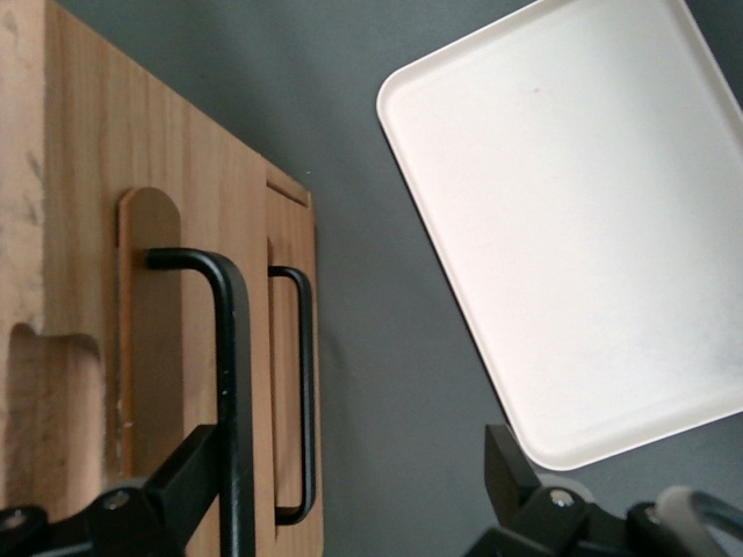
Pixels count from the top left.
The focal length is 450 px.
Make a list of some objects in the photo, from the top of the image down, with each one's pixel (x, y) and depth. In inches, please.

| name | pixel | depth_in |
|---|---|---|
| wooden cabinet | [83, 125] | 5.4 |
| white rectangular tray | [572, 170] | 15.5 |

